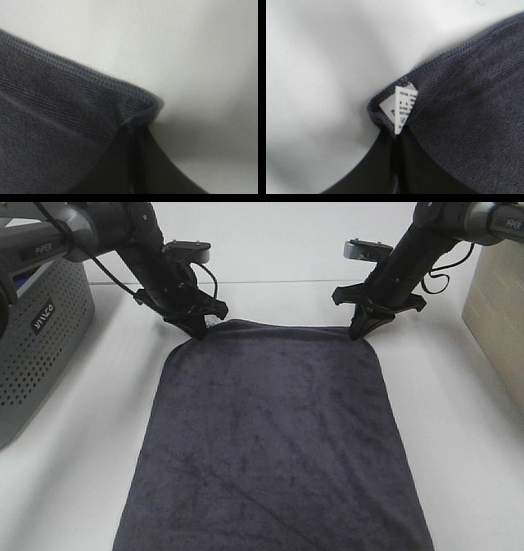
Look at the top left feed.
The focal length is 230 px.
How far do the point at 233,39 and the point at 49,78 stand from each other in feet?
0.336

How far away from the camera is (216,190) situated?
0.128 m

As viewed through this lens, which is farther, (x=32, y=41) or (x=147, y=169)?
(x=32, y=41)

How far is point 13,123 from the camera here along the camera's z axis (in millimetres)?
153

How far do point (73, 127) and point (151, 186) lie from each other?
0.273 ft

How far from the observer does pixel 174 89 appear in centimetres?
12.3

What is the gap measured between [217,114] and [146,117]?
0.036 metres

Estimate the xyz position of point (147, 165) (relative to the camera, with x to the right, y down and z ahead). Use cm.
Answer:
(0.7, 2.4, 8.3)

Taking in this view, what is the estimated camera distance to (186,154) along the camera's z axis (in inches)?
5.06

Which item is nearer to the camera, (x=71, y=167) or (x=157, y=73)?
(x=157, y=73)

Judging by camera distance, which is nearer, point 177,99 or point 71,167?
point 177,99

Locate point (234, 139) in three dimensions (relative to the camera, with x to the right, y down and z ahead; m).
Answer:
(0.053, 0.021, 0.120)

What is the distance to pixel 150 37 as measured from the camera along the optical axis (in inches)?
4.75

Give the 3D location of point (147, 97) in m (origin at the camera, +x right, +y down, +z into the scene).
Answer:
(0.010, 0.000, 0.126)

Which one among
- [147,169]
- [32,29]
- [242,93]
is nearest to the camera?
[147,169]

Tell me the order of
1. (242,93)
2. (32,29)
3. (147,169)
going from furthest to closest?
1. (32,29)
2. (242,93)
3. (147,169)

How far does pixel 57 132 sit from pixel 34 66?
0.042 meters

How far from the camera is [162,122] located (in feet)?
0.423

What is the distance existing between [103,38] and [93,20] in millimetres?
11

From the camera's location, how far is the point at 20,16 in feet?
0.460

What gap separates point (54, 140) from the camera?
0.484 ft

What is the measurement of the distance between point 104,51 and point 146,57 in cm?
2.4

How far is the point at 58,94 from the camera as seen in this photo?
5.53 inches
